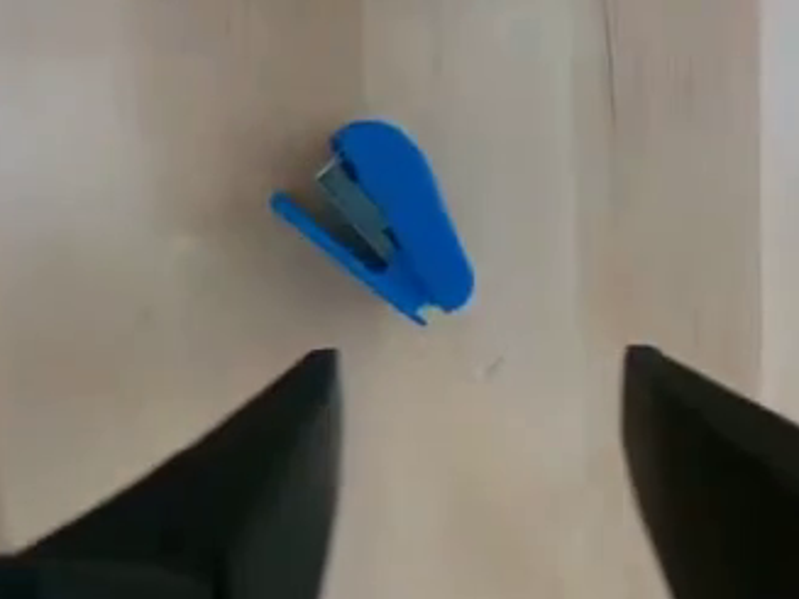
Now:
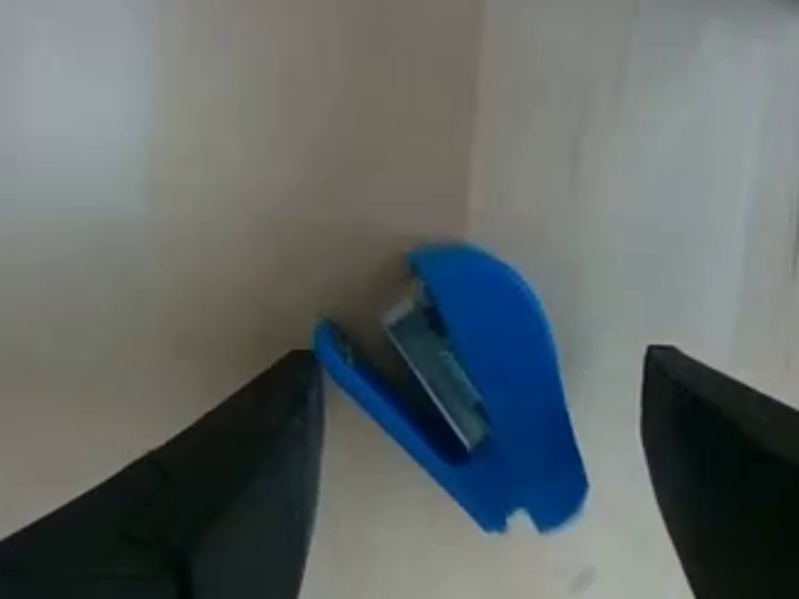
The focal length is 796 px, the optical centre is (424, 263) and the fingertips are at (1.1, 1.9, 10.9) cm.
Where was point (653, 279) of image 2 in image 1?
[507, 128]
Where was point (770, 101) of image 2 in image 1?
out of view
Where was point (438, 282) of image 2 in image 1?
[350, 147]
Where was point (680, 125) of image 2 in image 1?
[511, 20]
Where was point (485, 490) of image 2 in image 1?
[402, 288]
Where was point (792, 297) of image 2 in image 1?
[613, 133]
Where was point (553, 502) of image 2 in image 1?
[452, 293]
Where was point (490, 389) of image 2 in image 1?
[394, 216]
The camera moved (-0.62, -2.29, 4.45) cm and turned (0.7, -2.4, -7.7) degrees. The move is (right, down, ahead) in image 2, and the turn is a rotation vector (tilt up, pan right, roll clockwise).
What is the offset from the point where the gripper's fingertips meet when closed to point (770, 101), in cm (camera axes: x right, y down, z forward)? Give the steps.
Same point in image 1: out of view, so can't triangulate
Estimated depth: about 11.6 cm
Right of the camera = (x - centre x) * depth / focal length = (770 - 424) * 11.6 / 796 = 5.0 cm
Down from the camera = (y - centre y) * depth / focal length = (101 - 263) * 11.6 / 796 = -2.4 cm
From the fingertips = (right, down, depth) - fingertips = (5.0, -2.4, 11.6) - (1.1, 1.9, 10.9) = (3.9, -4.3, 0.7) cm
Between the fingers? no
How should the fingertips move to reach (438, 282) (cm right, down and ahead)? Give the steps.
Same point in image 1: (350, 147)
Lens distortion: small
Without the rotation = (350, 147) rotated by (-0.7, 2.4, 7.7) degrees = (399, 151)
Parallax in y = 151 - 282 = -131 px
Pixels from centre = 151 - 263 = -112 px
Depth = (focal length * move down - pixels from centre * move ahead) / parallax = (796 * (-2.29) - (-112) * 4.45) / (-131) = (-1822.84 - (-498.4)) / (-131) = -1324.44 / (-131) = 10.1 cm
Right of the camera = (x - centre x) * depth / focal length = (438 - 424) * 10.1 / 796 = 0.2 cm
Down from the camera = (y - centre y) * depth / focal length = (282 - 263) * 10.1 / 796 = 0.2 cm
From the fingertips = (right, down, depth) - fingertips = (0.2, 0.2, 10.1) - (1.1, 1.9, 10.9) = (-0.9, -1.7, -0.8) cm
Between the fingers? maybe
